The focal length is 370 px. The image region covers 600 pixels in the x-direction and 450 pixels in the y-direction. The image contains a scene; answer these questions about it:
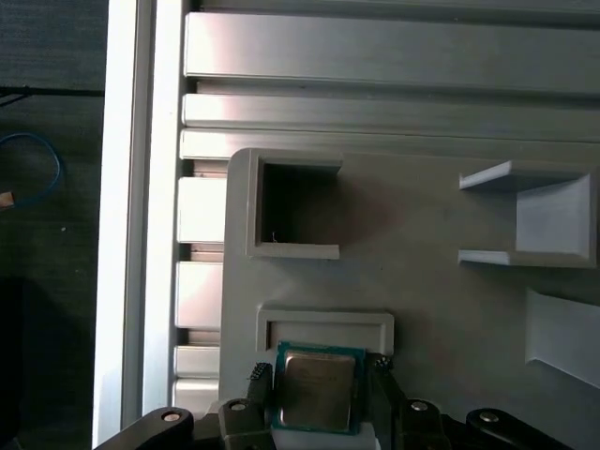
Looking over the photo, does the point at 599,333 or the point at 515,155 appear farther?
the point at 515,155

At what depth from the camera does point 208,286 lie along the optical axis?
176 millimetres

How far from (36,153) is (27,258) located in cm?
29.4

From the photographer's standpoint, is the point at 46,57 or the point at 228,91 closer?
the point at 228,91

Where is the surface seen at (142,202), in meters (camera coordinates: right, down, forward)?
(-0.075, -0.014, 0.178)

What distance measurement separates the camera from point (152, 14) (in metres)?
0.18

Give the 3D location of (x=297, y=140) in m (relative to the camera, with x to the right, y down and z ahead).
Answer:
(0.000, -0.043, 0.179)

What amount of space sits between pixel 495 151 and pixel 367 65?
0.07m

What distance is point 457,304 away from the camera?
0.563 ft

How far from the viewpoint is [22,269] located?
1.01m

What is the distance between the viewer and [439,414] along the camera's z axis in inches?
4.39

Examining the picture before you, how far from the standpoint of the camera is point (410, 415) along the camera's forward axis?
0.11 meters

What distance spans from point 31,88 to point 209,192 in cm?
102.3

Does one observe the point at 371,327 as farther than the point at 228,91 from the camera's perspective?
No

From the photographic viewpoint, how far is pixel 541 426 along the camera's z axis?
17.1 centimetres

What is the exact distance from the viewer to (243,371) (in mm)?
168

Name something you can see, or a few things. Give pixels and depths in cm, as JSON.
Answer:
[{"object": "cpu", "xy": [317, 389], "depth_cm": 15.5}]
